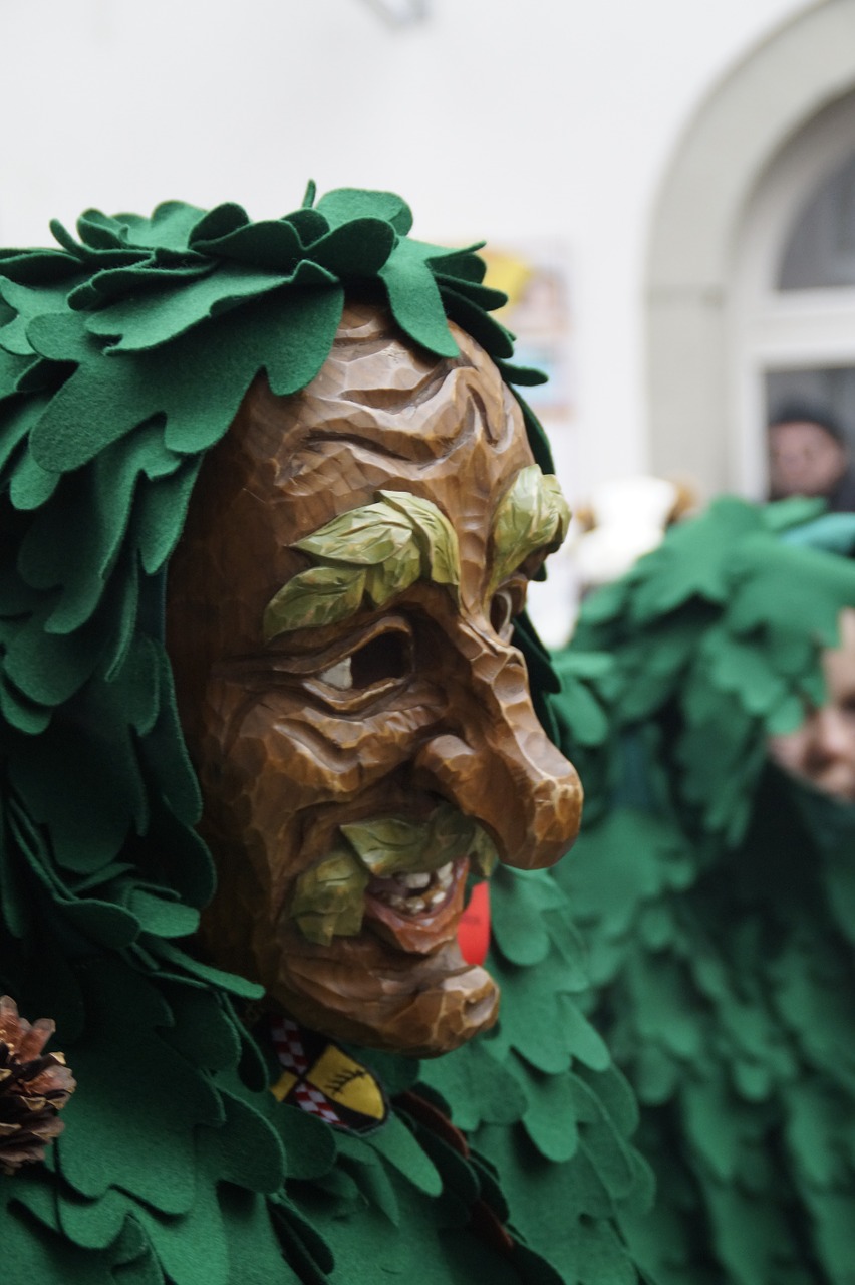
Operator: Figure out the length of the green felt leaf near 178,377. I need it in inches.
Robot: Around 4.7 inches
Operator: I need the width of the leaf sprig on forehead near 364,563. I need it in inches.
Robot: Around 1.4 inches
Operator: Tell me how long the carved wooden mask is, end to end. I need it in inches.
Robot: Around 10.5 inches
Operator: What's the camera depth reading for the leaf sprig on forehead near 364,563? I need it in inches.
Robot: Around 37.4 inches
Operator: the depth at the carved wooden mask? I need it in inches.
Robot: Around 38.7 inches
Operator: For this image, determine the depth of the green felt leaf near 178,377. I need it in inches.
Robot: Around 37.7 inches
